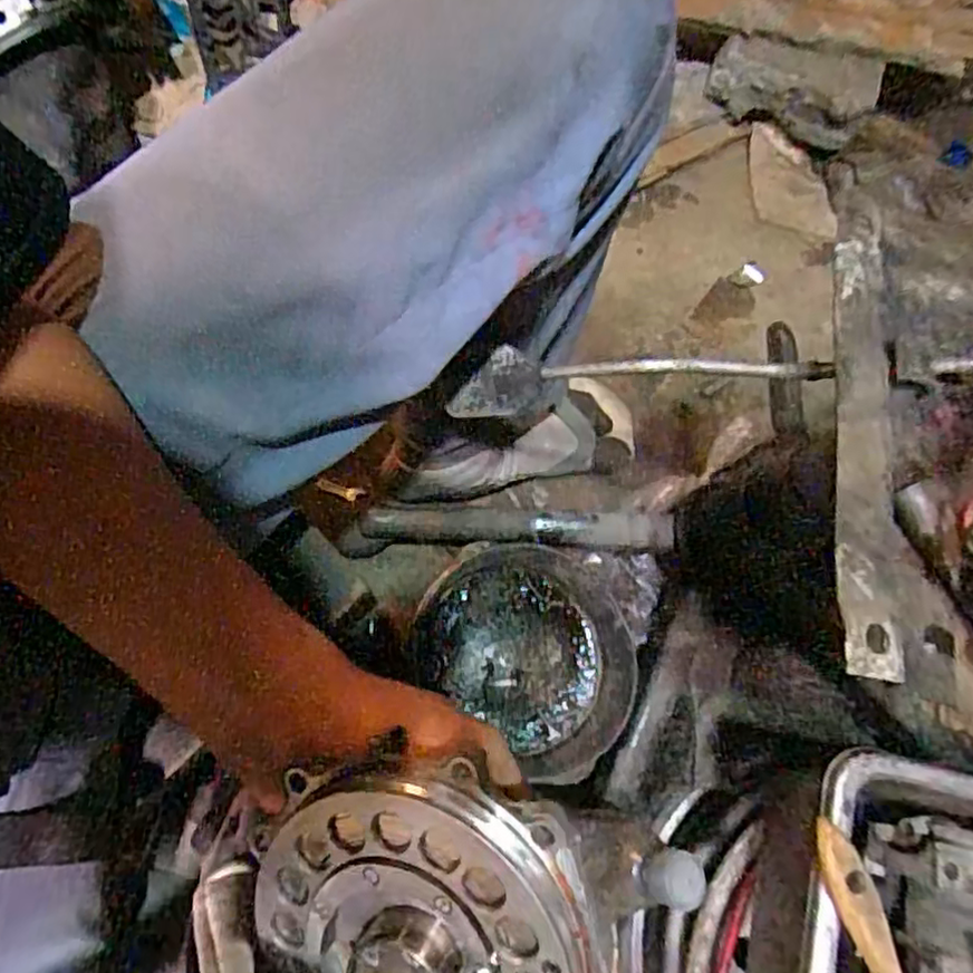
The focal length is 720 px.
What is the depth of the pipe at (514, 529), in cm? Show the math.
Opposite edges: (360, 520), (674, 533)
Real size across the view ≈ 28.8 cm
Apparent size = √((674 - 360)² + (533 - 520)²) = 314 px
Depth = focal length · real size / apparent size = 720 · 28.8 / 314 = 66.0 cm
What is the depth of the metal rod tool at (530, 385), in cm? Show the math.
Opposite edges: (485, 360), (833, 377)
Real size across the view ≈ 20.0 cm
Apparent size = √((833 - 485)² + (377 - 360)²) = 348 px
Depth = focal length · real size / apparent size = 720 · 20.0 / 348 = 41.4 cm
